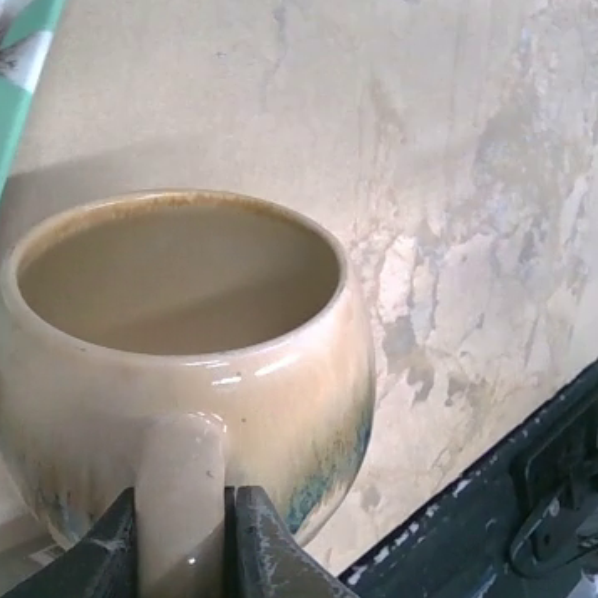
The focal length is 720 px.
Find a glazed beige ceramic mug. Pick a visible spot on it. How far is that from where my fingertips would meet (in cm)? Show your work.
Where the fingertips would meet: pixel (198, 502), depth ≈ 14.8 cm
Glazed beige ceramic mug: pixel (223, 330), depth ≈ 22.1 cm
Forward = object depth - fingertip depth = 22.1 - 14.8 = 7.3 cm
Right of the fingertips ≈ 0.4 cm
Down from the fingertips ≈ -4.0 cm
Straight-line distance = √(forward² + right² + down²) = √(7.3² + 0.4² + (-4.0)²) = 8.3 cm
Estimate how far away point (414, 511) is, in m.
0.366
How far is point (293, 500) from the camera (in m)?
0.167
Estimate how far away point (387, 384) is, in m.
0.341
